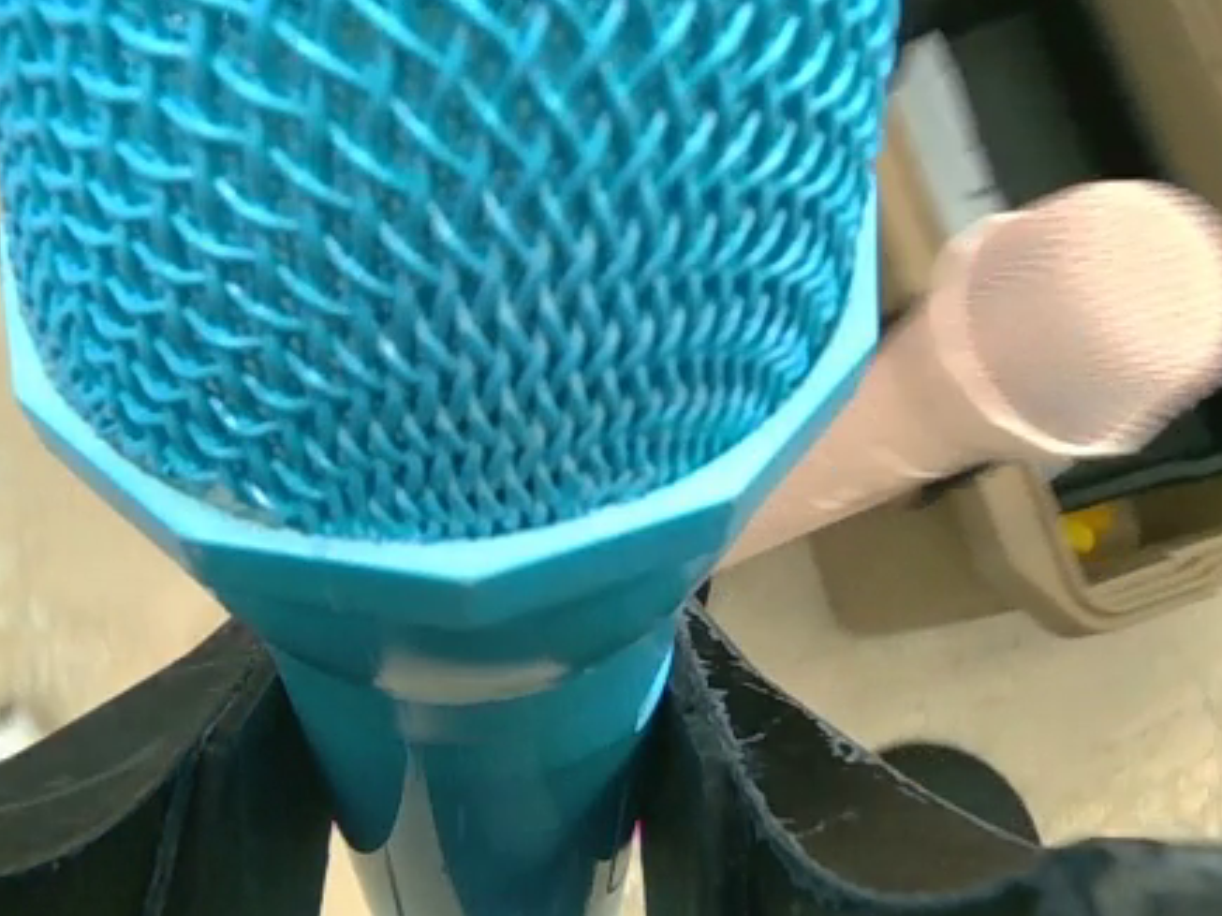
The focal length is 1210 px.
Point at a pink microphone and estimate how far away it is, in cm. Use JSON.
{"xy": [1080, 327], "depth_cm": 20.6}
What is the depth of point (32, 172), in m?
0.068
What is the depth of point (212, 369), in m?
0.067
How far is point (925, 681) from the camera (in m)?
0.590
